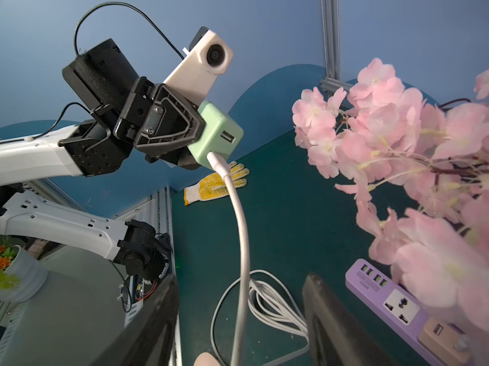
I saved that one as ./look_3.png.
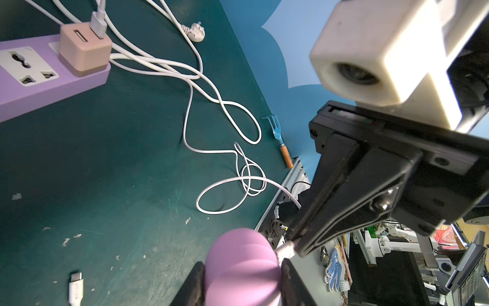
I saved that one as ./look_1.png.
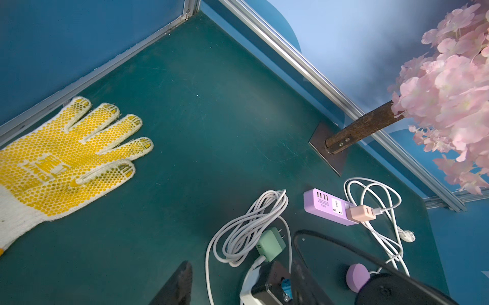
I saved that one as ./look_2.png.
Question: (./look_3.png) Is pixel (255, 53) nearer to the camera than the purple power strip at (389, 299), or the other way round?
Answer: the purple power strip at (389, 299)

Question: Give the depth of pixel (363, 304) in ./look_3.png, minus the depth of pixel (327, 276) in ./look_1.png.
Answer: -23.5 centimetres

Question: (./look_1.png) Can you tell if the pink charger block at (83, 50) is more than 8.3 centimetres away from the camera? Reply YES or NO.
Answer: YES

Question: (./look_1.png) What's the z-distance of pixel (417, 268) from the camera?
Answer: 102.9 centimetres

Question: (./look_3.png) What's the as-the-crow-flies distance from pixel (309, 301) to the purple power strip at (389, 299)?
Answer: 34.1 centimetres

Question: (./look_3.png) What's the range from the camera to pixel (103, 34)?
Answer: 49.0 centimetres

